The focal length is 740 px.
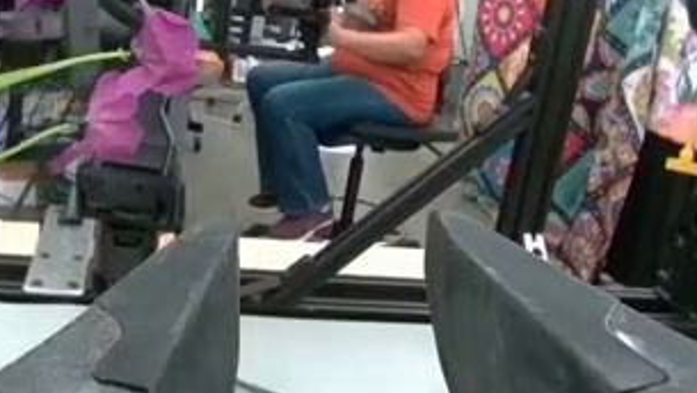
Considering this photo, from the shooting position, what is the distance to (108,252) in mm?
641

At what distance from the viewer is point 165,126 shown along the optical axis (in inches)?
22.81

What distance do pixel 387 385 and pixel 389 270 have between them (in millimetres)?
199

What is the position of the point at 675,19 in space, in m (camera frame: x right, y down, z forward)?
(1.148, -0.632, 2.697)

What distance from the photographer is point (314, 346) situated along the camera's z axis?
663mm

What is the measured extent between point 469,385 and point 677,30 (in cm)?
291.0

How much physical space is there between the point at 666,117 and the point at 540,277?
289.5 cm

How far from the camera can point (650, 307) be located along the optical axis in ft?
2.784

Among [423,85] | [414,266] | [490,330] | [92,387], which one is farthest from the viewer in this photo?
[423,85]

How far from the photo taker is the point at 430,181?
693 millimetres

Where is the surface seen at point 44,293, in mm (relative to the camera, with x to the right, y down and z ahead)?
(-266, 85, 632)

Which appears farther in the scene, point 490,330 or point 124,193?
point 124,193

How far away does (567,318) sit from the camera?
0.249 ft

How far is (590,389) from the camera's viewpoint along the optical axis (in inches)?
2.63

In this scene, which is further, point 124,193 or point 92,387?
point 124,193

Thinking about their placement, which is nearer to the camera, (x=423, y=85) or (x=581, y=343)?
(x=581, y=343)

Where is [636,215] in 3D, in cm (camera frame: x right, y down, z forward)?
(105.7, 6.3, 289.7)

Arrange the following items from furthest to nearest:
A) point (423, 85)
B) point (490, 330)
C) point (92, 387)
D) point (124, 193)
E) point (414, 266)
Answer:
point (423, 85), point (414, 266), point (124, 193), point (490, 330), point (92, 387)

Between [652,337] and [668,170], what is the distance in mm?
2912

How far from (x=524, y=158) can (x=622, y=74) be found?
2.420m

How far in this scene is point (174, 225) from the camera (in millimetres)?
632

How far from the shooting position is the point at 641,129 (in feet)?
9.415
